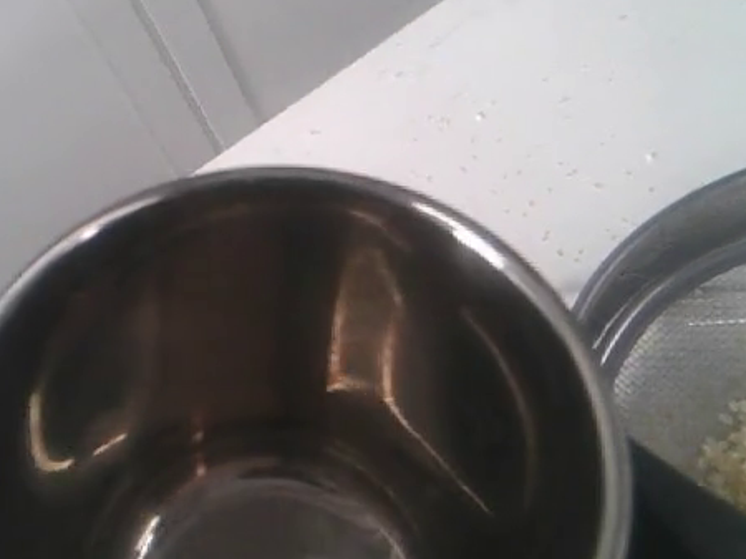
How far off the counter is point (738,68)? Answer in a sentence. Its height is 0.0 centimeters.
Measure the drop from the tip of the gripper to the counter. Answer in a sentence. I'd estimate 20.6 centimeters.
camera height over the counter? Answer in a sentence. The camera is at 31.3 centimeters.
